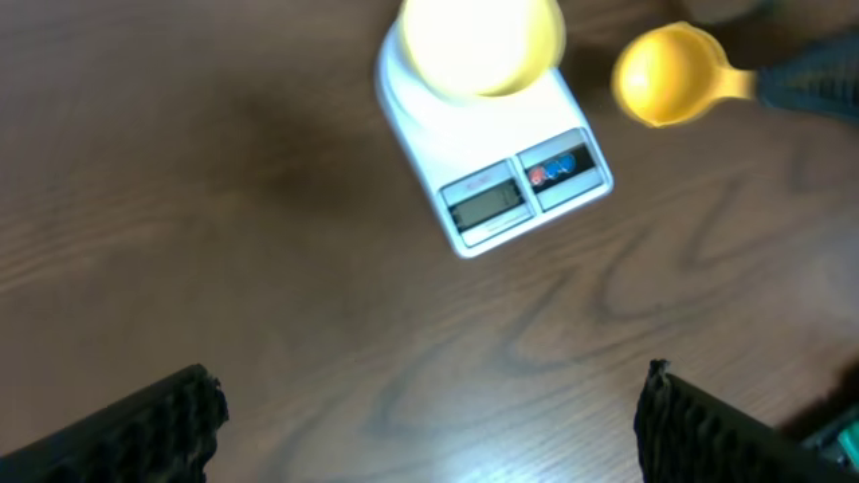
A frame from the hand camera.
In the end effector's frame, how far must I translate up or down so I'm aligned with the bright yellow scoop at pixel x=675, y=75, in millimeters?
up 43 mm

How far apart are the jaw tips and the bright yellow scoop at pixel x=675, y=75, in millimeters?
308 mm

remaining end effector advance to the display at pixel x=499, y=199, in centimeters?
27.2 cm

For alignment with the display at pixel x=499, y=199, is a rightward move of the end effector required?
yes

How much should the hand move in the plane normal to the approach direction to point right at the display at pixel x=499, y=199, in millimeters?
right 56 mm, then down 57 mm

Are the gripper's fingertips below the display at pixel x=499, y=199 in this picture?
yes

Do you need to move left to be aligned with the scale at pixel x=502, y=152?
no

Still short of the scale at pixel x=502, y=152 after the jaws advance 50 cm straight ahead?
no

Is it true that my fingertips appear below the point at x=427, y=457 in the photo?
no

